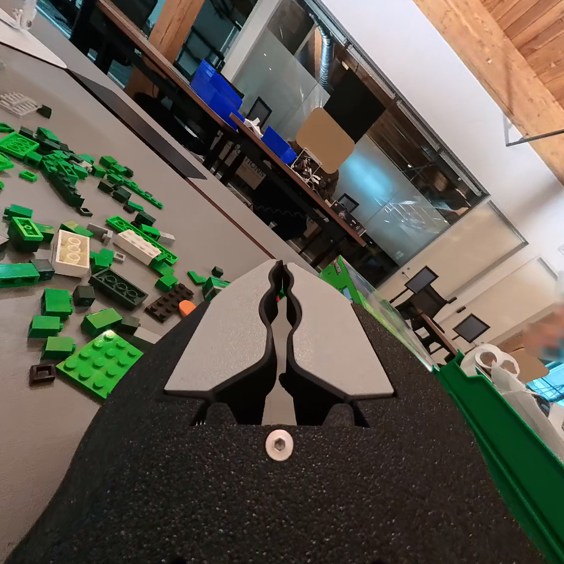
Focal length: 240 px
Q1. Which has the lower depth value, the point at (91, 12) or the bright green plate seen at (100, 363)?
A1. the bright green plate seen at (100, 363)

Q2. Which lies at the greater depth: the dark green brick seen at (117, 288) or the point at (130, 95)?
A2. the point at (130, 95)

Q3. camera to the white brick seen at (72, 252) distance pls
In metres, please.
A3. 0.152 metres

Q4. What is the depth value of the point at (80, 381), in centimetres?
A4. 11.5 centimetres

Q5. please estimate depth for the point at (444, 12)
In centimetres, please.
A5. 268.7 centimetres

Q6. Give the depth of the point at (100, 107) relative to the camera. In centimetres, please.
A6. 37.9 centimetres

